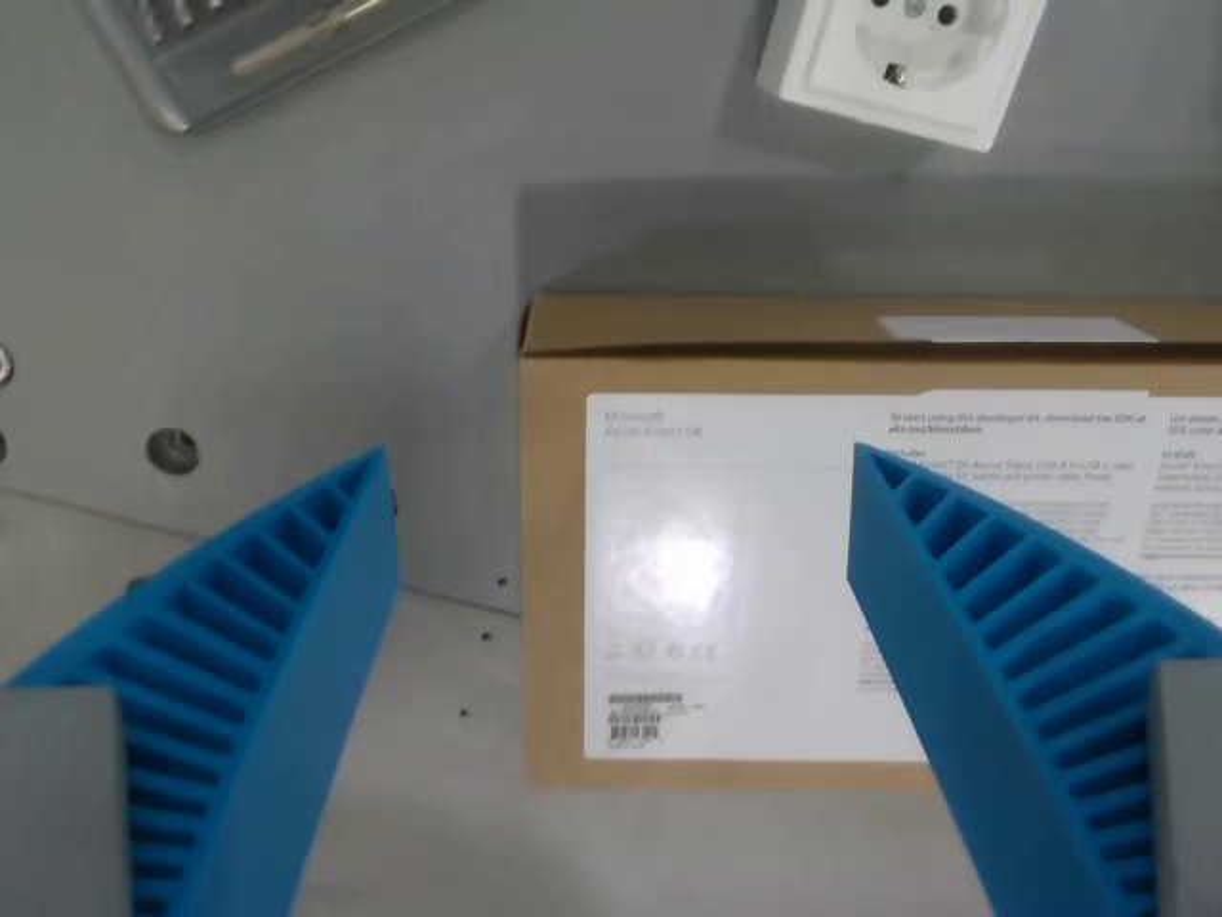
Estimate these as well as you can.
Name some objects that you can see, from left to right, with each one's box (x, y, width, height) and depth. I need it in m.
1. gray plastic tray: [82, 0, 374, 134], 0.332 m
2. brown cardboard box: [521, 296, 701, 495], 0.326 m
3. white power socket: [758, 0, 288, 151], 0.315 m

